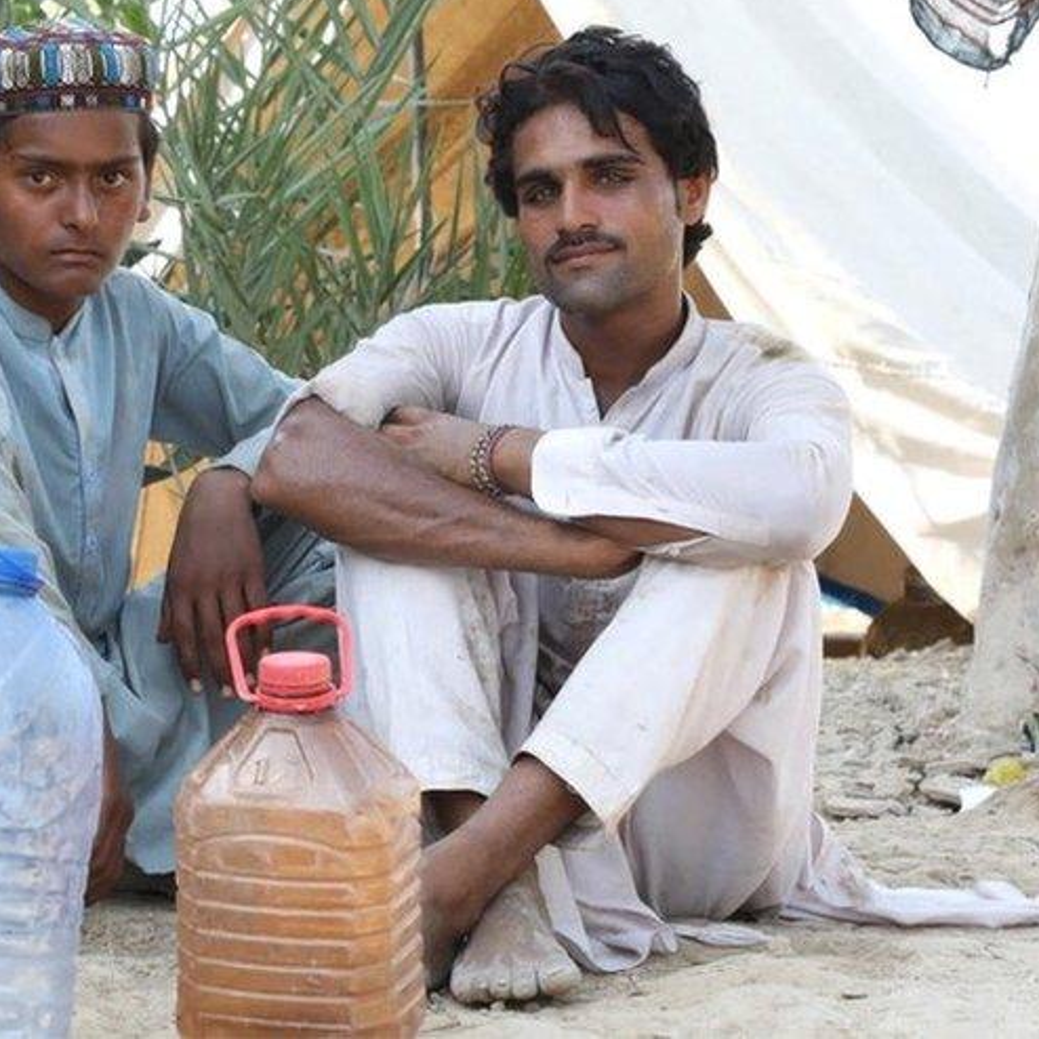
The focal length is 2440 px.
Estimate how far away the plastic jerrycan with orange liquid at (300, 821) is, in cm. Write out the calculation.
Edges: (300, 605), (300, 1038)
True size ≈ 38.3 cm
Size in the image = 1038 − 605 = 433 px
Distance = focal length × true size ÷ size in the image = 2440 × 38.3 ÷ 433 = 215.8 cm
